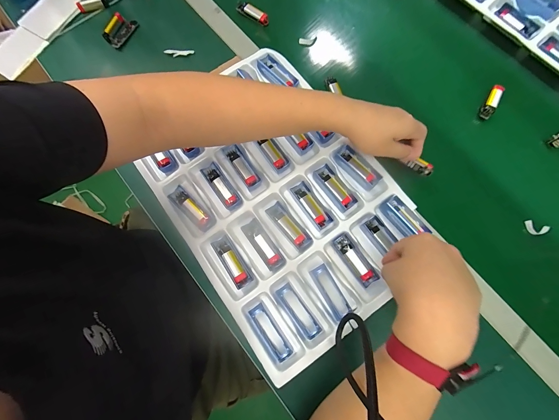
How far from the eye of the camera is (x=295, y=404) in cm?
33.9

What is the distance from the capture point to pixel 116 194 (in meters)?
0.557

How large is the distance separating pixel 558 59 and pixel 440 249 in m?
0.504

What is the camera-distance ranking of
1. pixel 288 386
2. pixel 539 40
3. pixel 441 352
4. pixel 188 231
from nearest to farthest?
pixel 441 352 < pixel 288 386 < pixel 188 231 < pixel 539 40

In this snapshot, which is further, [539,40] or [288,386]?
[539,40]

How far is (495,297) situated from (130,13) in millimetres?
835

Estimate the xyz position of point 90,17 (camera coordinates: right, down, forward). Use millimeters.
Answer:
(-375, -382, 521)

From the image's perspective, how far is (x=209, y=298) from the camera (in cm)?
42.4

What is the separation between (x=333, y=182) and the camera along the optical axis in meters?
0.414

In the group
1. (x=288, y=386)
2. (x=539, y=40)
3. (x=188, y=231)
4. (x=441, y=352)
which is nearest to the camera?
(x=441, y=352)

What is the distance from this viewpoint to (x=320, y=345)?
0.359m

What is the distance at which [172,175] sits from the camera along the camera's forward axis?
416mm

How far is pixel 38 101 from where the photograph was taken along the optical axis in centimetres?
21.1

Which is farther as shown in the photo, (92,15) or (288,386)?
(92,15)

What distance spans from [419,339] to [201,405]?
0.429 m

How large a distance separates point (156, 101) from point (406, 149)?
32.9cm

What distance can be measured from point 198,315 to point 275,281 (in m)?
0.125

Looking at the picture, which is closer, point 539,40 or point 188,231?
point 188,231

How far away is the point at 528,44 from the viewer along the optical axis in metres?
0.482

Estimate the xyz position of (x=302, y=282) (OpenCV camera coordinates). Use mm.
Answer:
(33, 103, 377)

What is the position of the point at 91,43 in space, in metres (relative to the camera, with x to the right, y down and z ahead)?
(-0.363, -0.321, 0.507)

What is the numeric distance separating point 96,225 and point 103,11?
0.489m

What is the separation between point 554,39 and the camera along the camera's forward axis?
47.9 cm
